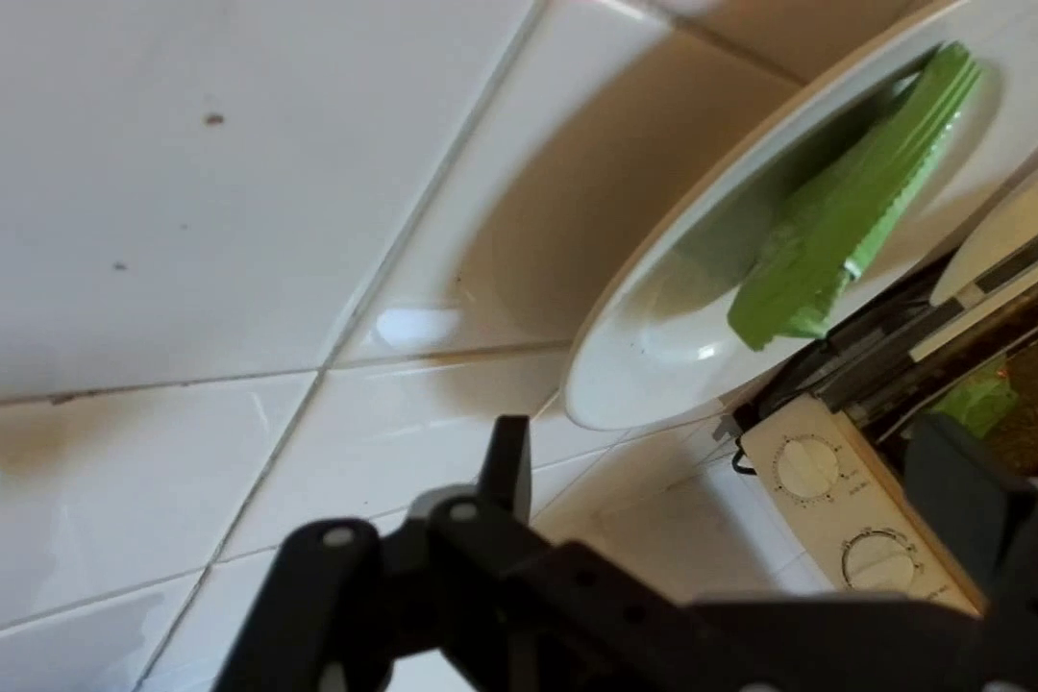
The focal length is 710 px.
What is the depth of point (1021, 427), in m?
0.68
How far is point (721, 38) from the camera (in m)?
0.15
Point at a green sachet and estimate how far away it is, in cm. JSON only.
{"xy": [842, 212], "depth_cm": 17.8}
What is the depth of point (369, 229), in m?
0.14
